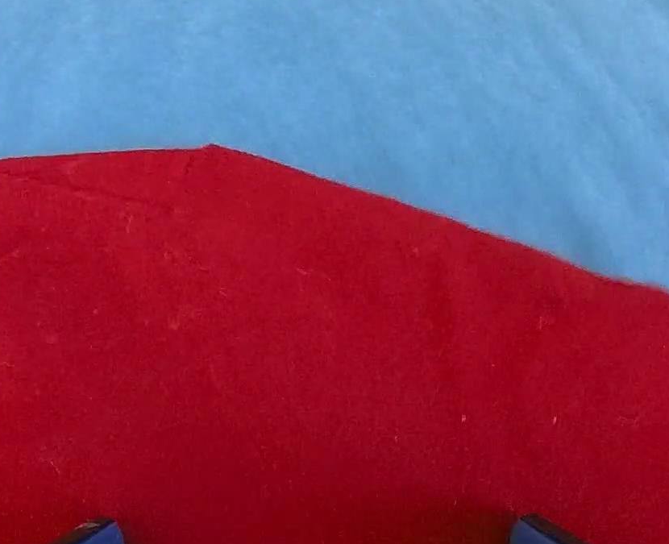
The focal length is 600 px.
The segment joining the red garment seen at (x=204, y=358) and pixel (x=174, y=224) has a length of 40 mm.
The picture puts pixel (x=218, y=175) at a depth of 168 mm.
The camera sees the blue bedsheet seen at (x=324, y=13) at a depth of 221 mm.
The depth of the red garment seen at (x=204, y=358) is 141 mm.
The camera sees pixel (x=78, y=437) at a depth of 132 mm.
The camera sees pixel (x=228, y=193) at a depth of 165 mm.
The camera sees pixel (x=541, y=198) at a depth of 170 mm.
